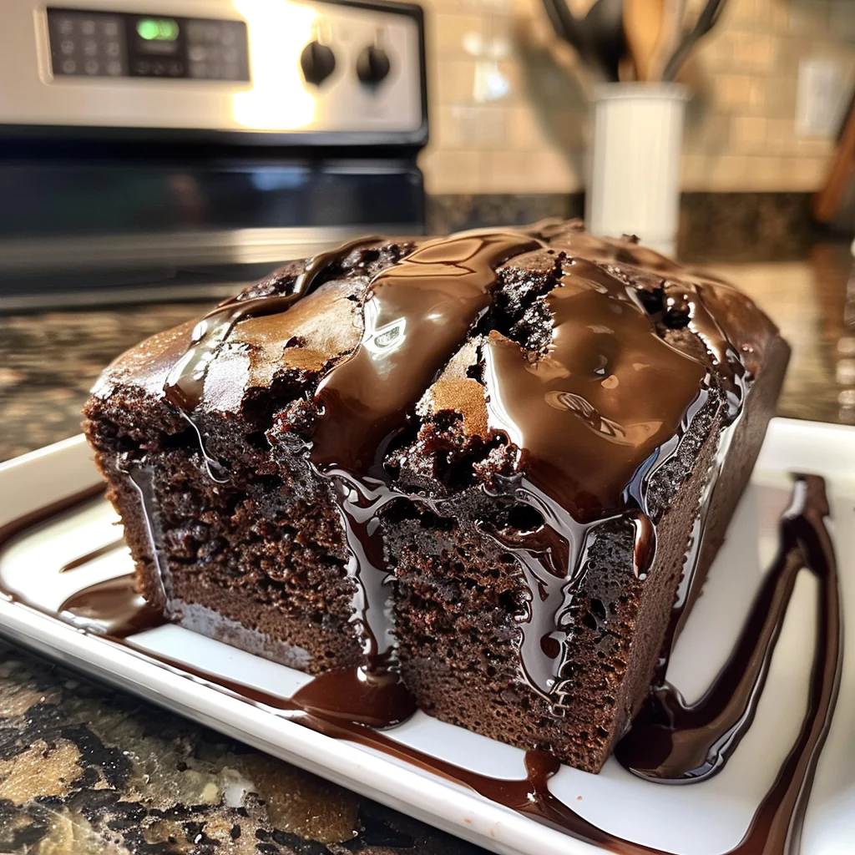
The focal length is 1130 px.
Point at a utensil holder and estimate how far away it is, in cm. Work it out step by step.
Location: (636, 162)
Edge pixels: (634, 234), (639, 83)
Apparent size = √((639 − 634)² + (234 − 83)²) = 151 px
True size ≈ 14.8 cm
Depth = focal length × true size / apparent size = 1130 × 14.8 / 151 = 110.8 cm
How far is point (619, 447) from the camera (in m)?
0.369
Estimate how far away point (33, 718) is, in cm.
39.6
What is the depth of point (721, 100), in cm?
130.7
